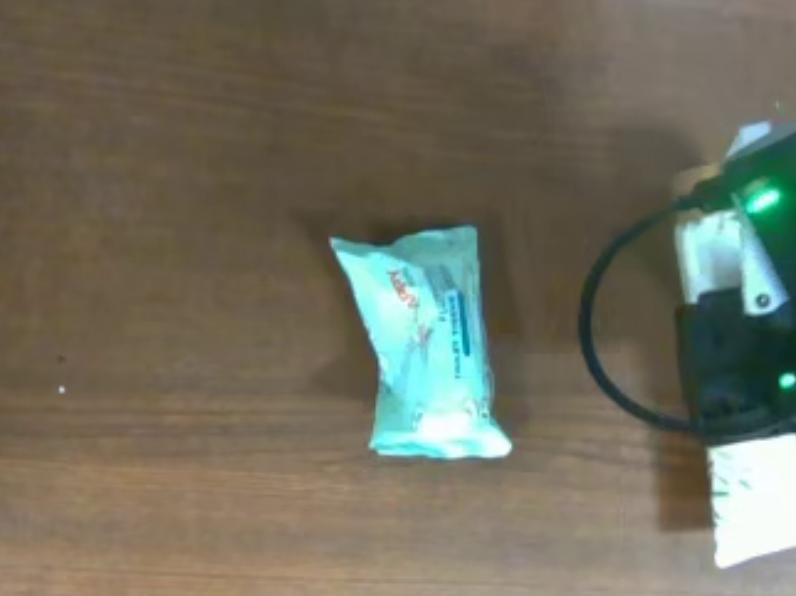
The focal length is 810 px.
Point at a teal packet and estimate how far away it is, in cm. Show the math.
Position in the image: (416, 275)
Endpoints: (404, 239), (440, 459)
Span in pixels = sqrt((440 - 404)^2 + (459 - 239)^2) = 223 px
True span ≈ 11.3 cm
Distance = focal length * true span / span in pixels = 810 * 11.3 / 223 = 41.0 cm
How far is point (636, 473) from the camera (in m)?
0.455
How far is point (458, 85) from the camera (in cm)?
45.1
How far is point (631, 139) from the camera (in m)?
0.464
